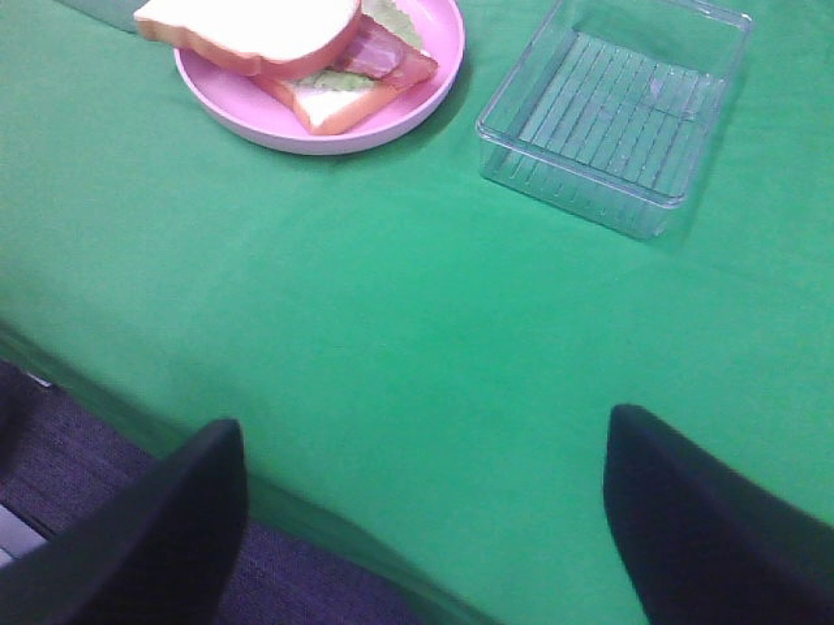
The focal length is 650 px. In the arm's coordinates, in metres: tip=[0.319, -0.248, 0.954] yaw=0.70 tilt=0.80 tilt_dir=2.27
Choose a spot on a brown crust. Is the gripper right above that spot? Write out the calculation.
Brown crust: at (177, 35)
Where the gripper would land: (402, 543)
Offset right in the image ≈ -0.154 m
Offset up in the image ≈ 0.320 m
Image right, in the arm's axes = (cos(yaw), sin(yaw)) = (cos(0.70), sin(0.70)) = (0.765, 0.644)
Image up, in the arm's axes = (-sin(yaw), cos(yaw)) = (-0.644, 0.765)
Move = offset right * image right + offset up * image up = -0.154 * (0.765, 0.644) + 0.320 * (-0.644, 0.765) = (-0.324, 0.146) m
New position = tip + move = (0.319, -0.248) + (-0.324, 0.146) = (-0.005, -0.102) m
Distance to move = sqrt((-0.324)^2 + 0.146^2) = 0.355 m
Lined up (within 0.02 m)? 0.355 >= 0.02, so no
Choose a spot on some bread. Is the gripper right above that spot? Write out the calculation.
Bread: at (284, 39)
Where the gripper would land: (402, 543)
Offset right in the image ≈ -0.081 m
Offset up in the image ≈ 0.310 m
Image right, in the arm's axes = (cos(yaw), sin(yaw)) = (cos(0.70), sin(0.70)) = (0.765, 0.644)
Image up, in the arm's axes = (-sin(yaw), cos(yaw)) = (-0.644, 0.765)
Move = offset right * image right + offset up * image up = -0.081 * (0.765, 0.644) + 0.310 * (-0.644, 0.765) = (-0.262, 0.185) m
New position = tip + move = (0.319, -0.248) + (-0.262, 0.185) = (0.057, -0.063) m
Distance to move = sqrt((-0.262)^2 + 0.185^2) = 0.321 m
Lined up (within 0.02 m)? 0.321 >= 0.02, so no
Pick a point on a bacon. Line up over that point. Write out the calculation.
Bacon: at (378, 55)
Where the gripper would land: (402, 543)
Offset right in the image ≈ -0.020 m
Offset up in the image ≈ 0.320 m
Image right, in the arm's axes = (cos(yaw), sin(yaw)) = (cos(0.70), sin(0.70)) = (0.765, 0.644)
Image up, in the arm's axes = (-sin(yaw), cos(yaw)) = (-0.644, 0.765)
Move = offset right * image right + offset up * image up = -0.020 * (0.765, 0.644) + 0.320 * (-0.644, 0.765) = (-0.221, 0.232) m
New position = tip + move = (0.319, -0.248) + (-0.221, 0.232) = (0.098, -0.016) m
Distance to move = sqrt((-0.221)^2 + 0.232^2) = 0.320 m
Already lined up (within 0.02 m)? 0.320 >= 0.02, so no
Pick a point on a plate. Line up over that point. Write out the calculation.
Plate: at (230, 97)
Where the gripper would land: (402, 543)
Offset right in the image ≈ -0.126 m
Offset up in the image ≈ 0.300 m
Image right, in the arm's axes = (cos(yaw), sin(yaw)) = (cos(0.70), sin(0.70)) = (0.765, 0.644)
Image up, in the arm's axes = (-sin(yaw), cos(yaw)) = (-0.644, 0.765)
Move = offset right * image right + offset up * image up = -0.126 * (0.765, 0.644) + 0.300 * (-0.644, 0.765) = (-0.290, 0.148) m
New position = tip + move = (0.319, -0.248) + (-0.290, 0.148) = (0.029, -0.100) m
Distance to move = sqrt((-0.290)^2 + 0.148^2) = 0.326 m
Already lined up (within 0.02 m)? 0.326 >= 0.02, so no
